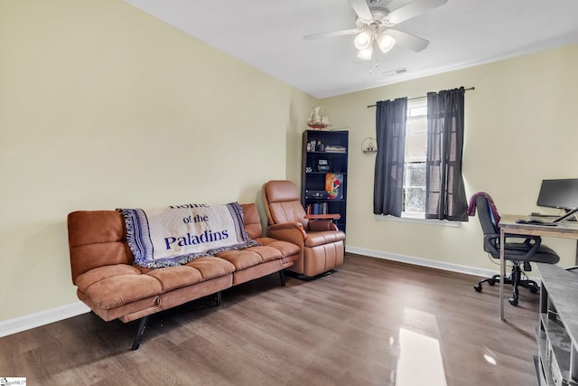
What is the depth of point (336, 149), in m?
4.281
